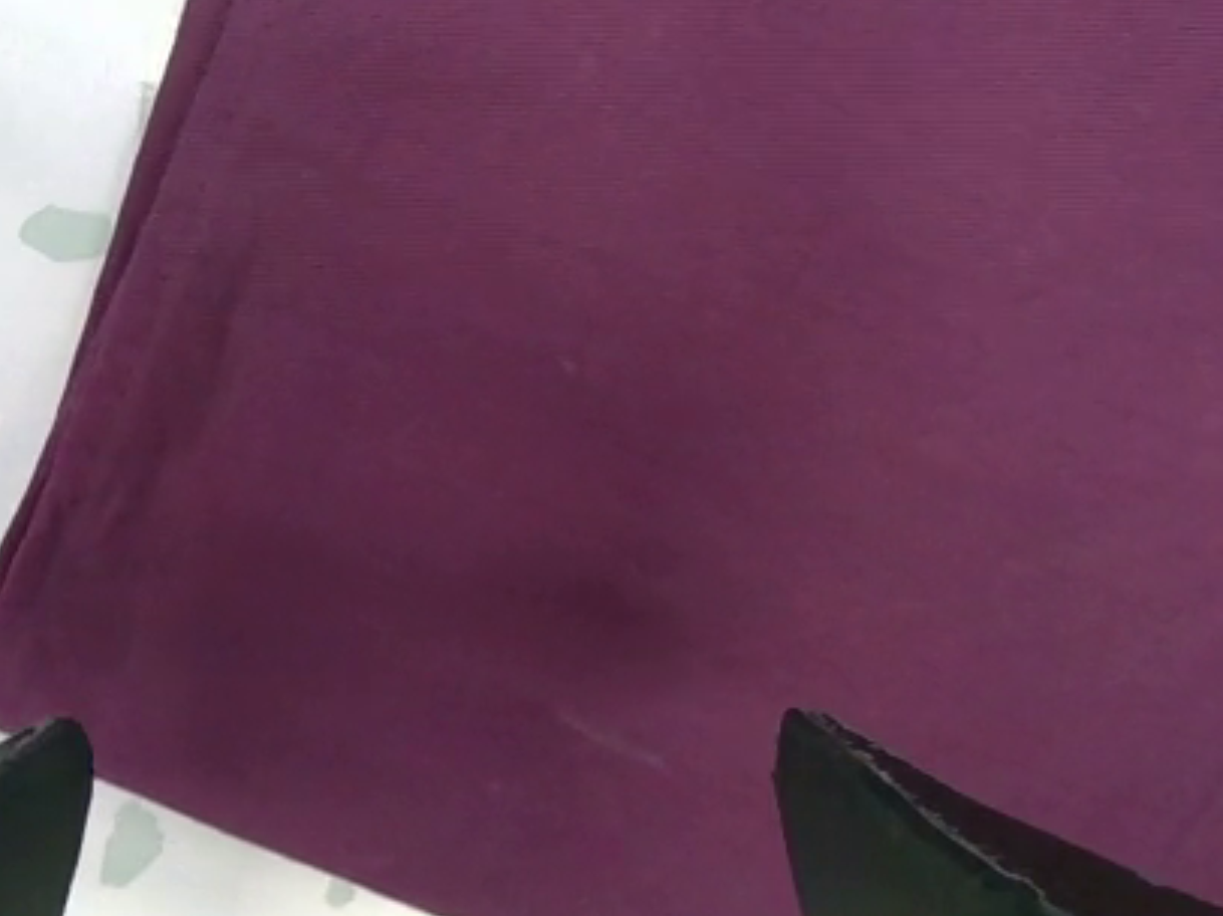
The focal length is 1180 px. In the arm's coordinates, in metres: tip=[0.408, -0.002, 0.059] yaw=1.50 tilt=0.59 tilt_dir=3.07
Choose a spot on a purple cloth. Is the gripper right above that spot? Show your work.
Purple cloth: at (736, 263)
Spot straight below the gripper: (444, 617)
Error right in the image ≈ 0.044 m
Error up in the image ≈ 0.057 m
Image right, in the arm's axes = (cos(yaw), sin(yaw)) = (cos(1.50), sin(1.50)) = (0.071, 0.997)
Image up, in the arm's axes = (-sin(yaw), cos(yaw)) = (-0.997, 0.071)
Move = error right * image right + error up * image up = 0.044 * (0.071, 0.997) + 0.057 * (-0.997, 0.071) = (-0.054, 0.048) m
Target = tip + move = (0.408, -0.002) + (-0.054, 0.048) = (0.354, 0.046) m
Length of the move = sqrt((-0.054)^2 + 0.048^2) = 0.072 m
Lined up (within 0.02 m)? 0.072 >= 0.02, so no
